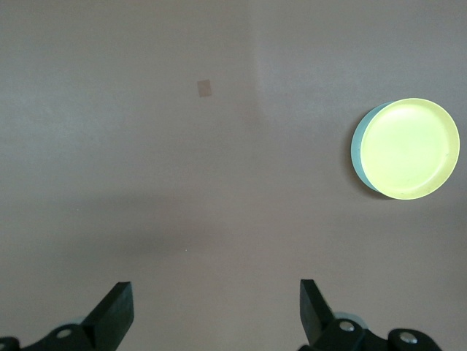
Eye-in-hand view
Question: Give me the width of the yellow plate, please. [millimeters] Reply in plain English.
Answer: That'd be about 182 mm.

Question: How much distance separates the camera from the yellow plate (millimeters)? Reply in plain English.
Answer: Looks like 532 mm.

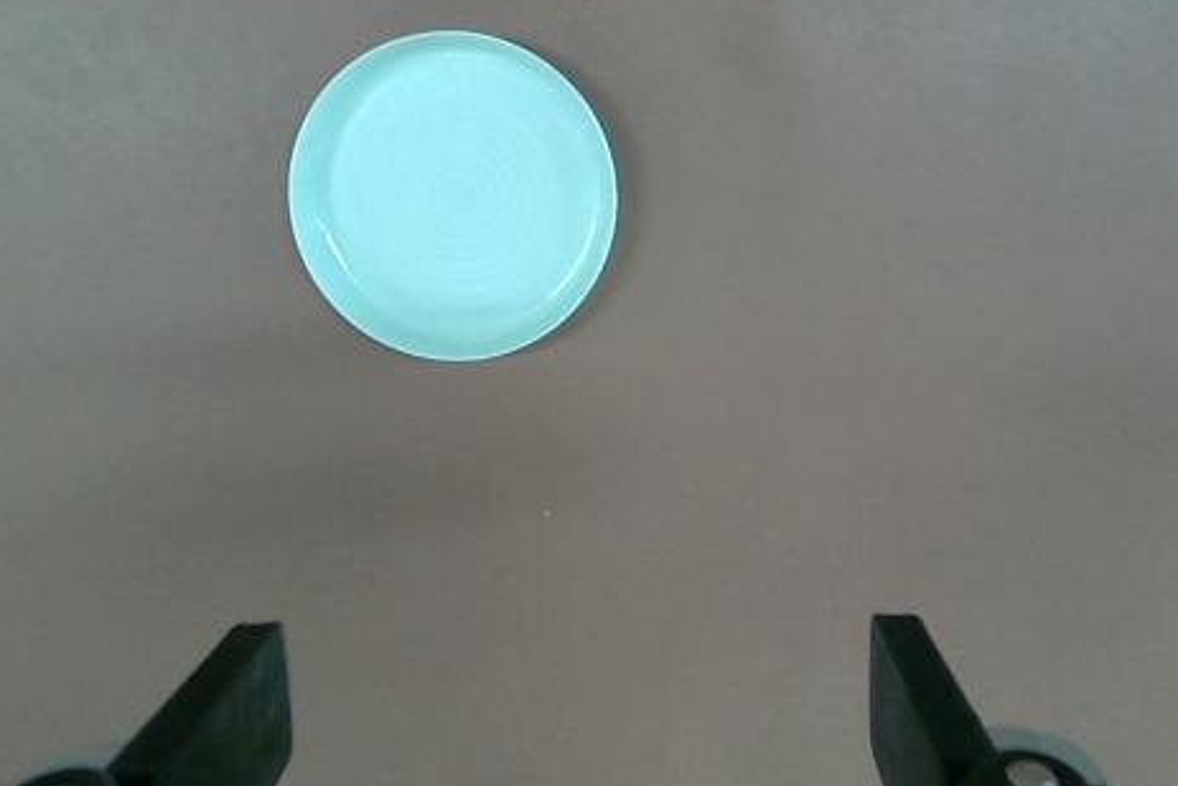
Question: Give me the width of the plate, please. [millimeters] Reply in plain English.
Answer: That'd be about 186 mm.

Question: How much distance separates the camera from the plate (millimeters)? Reply in plain English.
Answer: Looks like 560 mm.

